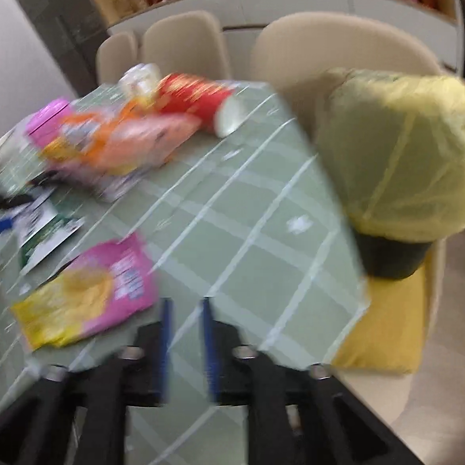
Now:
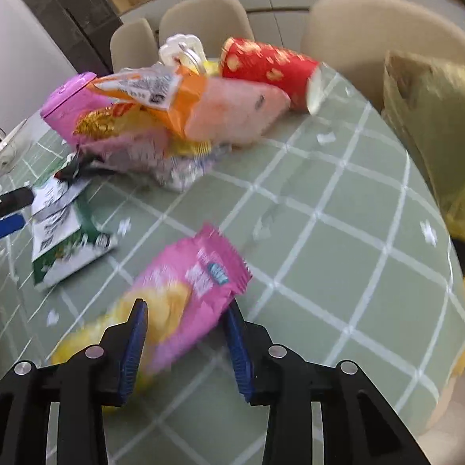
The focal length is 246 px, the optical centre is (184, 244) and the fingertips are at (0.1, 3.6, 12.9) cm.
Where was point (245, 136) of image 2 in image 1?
[153, 161]
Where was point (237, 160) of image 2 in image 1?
[163, 173]
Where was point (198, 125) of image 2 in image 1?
[111, 159]
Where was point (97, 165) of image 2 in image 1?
[58, 178]
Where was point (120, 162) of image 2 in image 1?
[72, 179]
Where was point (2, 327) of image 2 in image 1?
out of view
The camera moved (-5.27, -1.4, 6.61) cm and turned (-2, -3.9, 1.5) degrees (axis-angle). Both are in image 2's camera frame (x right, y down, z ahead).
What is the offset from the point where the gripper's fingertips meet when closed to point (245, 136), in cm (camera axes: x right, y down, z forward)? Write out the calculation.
In image 1: (153, 161)
Lens distortion: too large to triangulate
Depth by eye ≈ 16.4 cm
Right of the camera ≈ 4.5 cm
Down from the camera ≈ -8.0 cm
Offset = (right, down, depth) - fingertips = (4.5, -8.0, 16.4) - (0.1, 3.6, 12.9) = (4.4, -11.6, 3.5) cm
Between the fingers? no
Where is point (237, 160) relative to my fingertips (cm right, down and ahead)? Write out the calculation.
In image 1: (163, 173)
Lens distortion: too large to triangulate
Depth by eye ≈ 18.0 cm
Right of the camera ≈ 4.1 cm
Down from the camera ≈ -6.6 cm
Offset = (right, down, depth) - fingertips = (4.1, -6.6, 18.0) - (0.1, 3.6, 12.9) = (4.0, -10.2, 5.1) cm
Between the fingers? no
